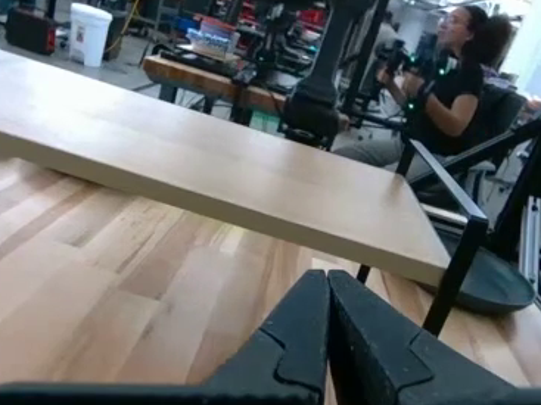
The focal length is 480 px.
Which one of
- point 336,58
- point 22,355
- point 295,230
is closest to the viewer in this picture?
point 295,230

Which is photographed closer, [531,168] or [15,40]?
[531,168]

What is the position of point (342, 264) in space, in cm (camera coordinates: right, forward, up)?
(8.9, 58.2, -7.6)

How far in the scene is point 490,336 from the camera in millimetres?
515

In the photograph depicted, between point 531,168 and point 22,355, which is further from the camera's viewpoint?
point 531,168

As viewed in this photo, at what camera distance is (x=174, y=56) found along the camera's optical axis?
176.6cm

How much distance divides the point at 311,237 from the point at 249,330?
0.626 ft

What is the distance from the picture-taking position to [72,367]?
1.050 feet

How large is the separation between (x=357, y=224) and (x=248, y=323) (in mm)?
187

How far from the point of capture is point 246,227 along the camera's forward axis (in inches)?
9.91

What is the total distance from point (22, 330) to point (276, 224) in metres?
0.213

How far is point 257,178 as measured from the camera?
302 millimetres

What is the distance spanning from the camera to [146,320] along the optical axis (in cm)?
38.5

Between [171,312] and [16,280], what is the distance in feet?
0.409

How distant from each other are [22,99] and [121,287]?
0.578 ft

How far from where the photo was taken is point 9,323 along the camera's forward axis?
342mm

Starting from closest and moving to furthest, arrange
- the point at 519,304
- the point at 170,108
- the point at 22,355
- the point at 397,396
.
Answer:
the point at 397,396 < the point at 22,355 < the point at 170,108 < the point at 519,304

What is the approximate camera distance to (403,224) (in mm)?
299

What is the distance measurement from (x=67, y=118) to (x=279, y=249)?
31.7 cm

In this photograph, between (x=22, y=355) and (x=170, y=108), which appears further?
(x=170, y=108)

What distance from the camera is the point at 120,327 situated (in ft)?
1.212

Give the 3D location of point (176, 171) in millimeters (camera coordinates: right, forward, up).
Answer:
(-53, 270, 17)

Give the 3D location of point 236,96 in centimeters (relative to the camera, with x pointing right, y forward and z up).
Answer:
(-11.9, 169.7, 37.4)
